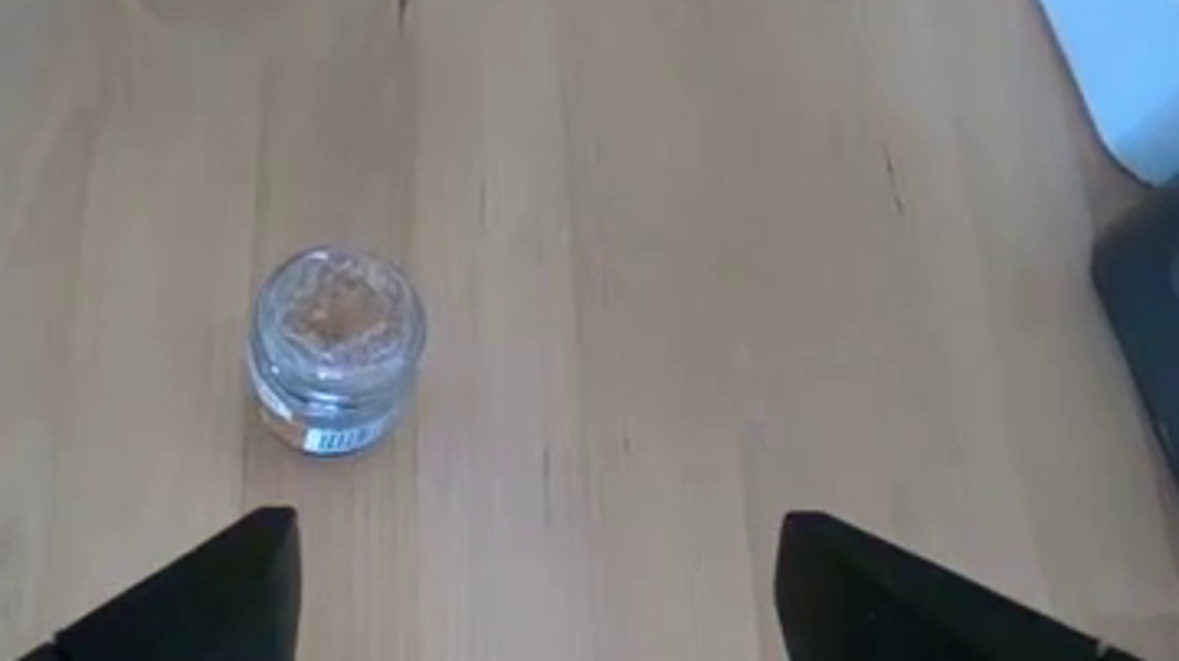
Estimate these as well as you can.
The physical width of the little spice jar at column 335, row 348 comes out to 38 mm.
